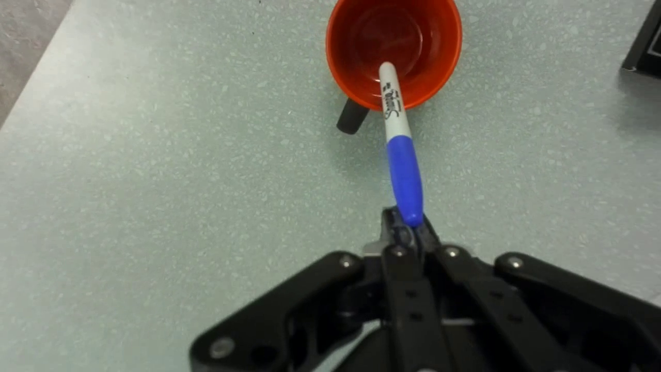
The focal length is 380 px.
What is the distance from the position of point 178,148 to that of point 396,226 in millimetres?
292

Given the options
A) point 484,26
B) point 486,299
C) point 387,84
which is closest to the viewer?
point 486,299

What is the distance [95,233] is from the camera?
417 mm

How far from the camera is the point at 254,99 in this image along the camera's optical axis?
1.157 ft

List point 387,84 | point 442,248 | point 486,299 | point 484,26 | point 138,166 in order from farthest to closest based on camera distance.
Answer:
point 138,166 → point 484,26 → point 387,84 → point 442,248 → point 486,299

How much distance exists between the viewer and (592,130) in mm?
337

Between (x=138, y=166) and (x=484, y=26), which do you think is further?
(x=138, y=166)

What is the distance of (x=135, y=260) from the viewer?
42.6 cm

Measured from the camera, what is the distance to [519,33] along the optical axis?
1.037ft

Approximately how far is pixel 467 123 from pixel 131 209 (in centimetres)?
35.1

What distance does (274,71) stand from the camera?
34.2 centimetres

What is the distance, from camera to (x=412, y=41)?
31.6cm

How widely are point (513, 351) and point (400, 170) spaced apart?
0.097 metres

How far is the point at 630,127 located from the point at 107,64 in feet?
1.559

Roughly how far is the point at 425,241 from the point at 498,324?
5.3 cm

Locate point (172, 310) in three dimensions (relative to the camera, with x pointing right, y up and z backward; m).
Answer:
(-0.189, -0.145, -0.447)

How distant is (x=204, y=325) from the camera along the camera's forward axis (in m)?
0.452

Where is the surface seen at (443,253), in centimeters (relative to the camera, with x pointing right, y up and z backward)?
(3.7, -2.2, -12.6)

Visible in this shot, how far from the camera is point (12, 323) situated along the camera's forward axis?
472mm

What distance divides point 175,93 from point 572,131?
364 mm

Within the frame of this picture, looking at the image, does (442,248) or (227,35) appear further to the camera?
(227,35)

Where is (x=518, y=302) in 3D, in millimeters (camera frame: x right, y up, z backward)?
(46, -29, -94)

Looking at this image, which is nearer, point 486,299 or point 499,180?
point 486,299
